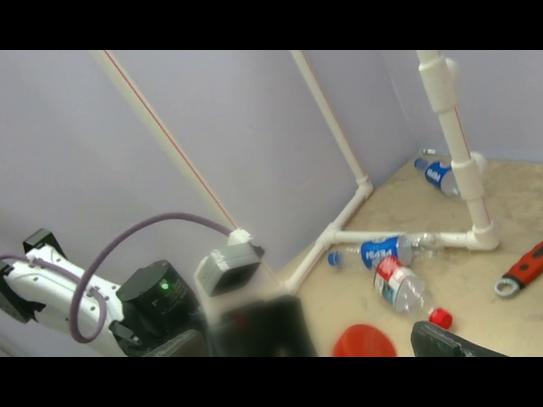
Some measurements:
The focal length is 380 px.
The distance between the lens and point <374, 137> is 34.3 inches.
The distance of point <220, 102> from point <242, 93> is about 1.9 inches.
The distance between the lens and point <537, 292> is 16.9 inches.
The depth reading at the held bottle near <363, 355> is 9.4 inches.
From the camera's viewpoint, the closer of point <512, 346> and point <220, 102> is point <512, 346>.
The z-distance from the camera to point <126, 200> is 28.5 inches.
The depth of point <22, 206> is 25.9 inches.
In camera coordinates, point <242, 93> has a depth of 30.2 inches.
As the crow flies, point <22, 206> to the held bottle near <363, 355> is 24.9 inches.
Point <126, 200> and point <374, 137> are 21.4 inches apart.
